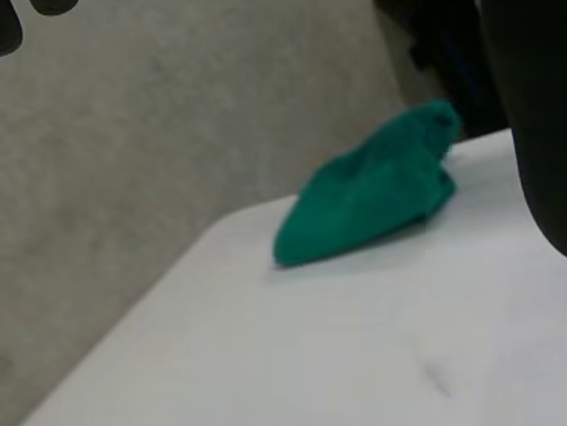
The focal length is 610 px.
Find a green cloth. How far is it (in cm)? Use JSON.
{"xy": [391, 183], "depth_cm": 60.6}
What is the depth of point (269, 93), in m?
1.242
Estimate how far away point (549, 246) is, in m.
0.472
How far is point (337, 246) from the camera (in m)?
0.646
